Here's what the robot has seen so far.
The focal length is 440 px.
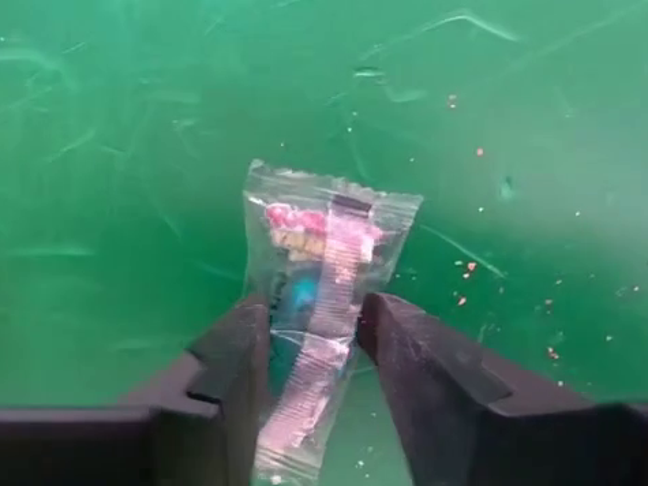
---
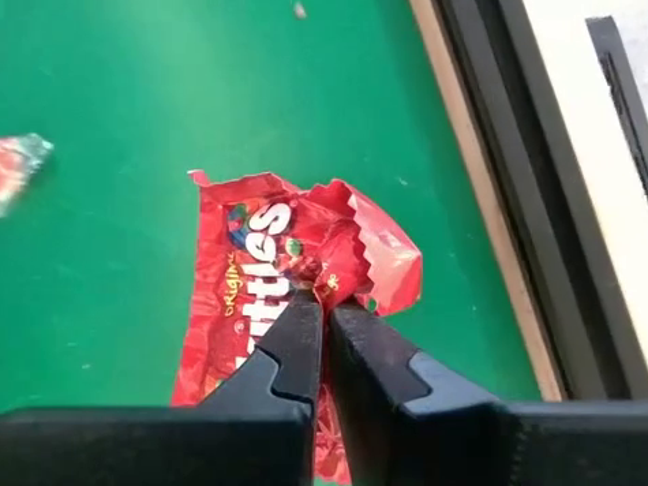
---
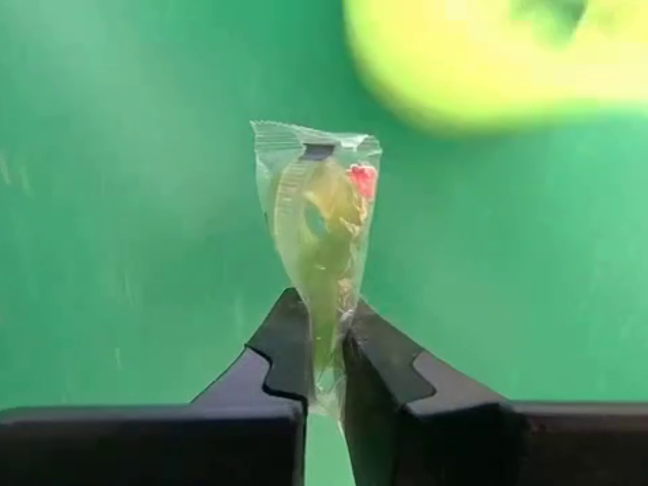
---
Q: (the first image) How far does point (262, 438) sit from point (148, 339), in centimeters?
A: Roughly 3.8cm in a straight line.
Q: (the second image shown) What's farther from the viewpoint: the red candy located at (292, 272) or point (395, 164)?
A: That would be point (395, 164).
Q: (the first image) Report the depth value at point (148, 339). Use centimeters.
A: Roughly 11.0cm.
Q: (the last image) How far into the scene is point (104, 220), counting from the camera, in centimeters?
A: It's 19.4cm away.
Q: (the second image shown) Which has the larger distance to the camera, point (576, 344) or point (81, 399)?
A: Looks like point (81, 399).
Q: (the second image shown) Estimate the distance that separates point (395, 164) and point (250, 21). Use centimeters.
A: That's roughly 7.7cm.
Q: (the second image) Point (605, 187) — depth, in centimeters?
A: Roughly 14.0cm from the viewpoint.
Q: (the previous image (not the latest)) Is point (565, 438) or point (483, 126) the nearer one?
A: Should be point (565, 438).
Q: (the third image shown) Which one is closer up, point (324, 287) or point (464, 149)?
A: Point (324, 287) is in front.
